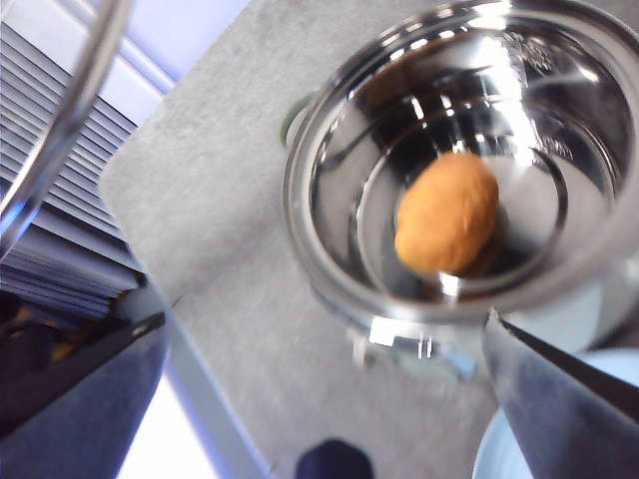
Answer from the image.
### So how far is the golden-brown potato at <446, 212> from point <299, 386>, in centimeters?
21.4 cm

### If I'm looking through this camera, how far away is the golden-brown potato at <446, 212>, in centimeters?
29.7 cm

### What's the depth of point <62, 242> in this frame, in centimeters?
142.5 cm

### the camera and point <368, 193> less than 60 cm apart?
yes

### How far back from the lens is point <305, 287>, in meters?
0.448 m

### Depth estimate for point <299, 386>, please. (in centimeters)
40.6 cm

